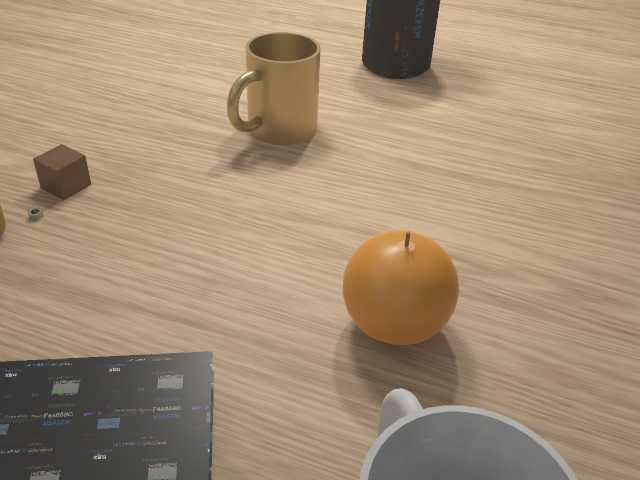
Please estimate how far the spot at pixel column 15, row 170 lies from the mug at column 278, row 88. [inches] Answer in a sentence.
It's about 9.2 inches.
Distance from the spot at pixel column 65, row 380 to the block at column 62, row 171 (inches)? Tell me briefly.
approx 8.2 inches
If I'm looking through this camera, how far away is the spot at pixel column 65, row 380 (inches)? Answer in a sentence.
Its depth is about 15.3 inches.
What is the depth value of the block at column 62, row 171 (inches)? Answer in a sentence.
It's about 21.2 inches away.
Which object has the greater depth, the spot at pixel column 15, row 170 or the spot at pixel column 483, row 399? Answer in a sentence.
The spot at pixel column 15, row 170 is further.
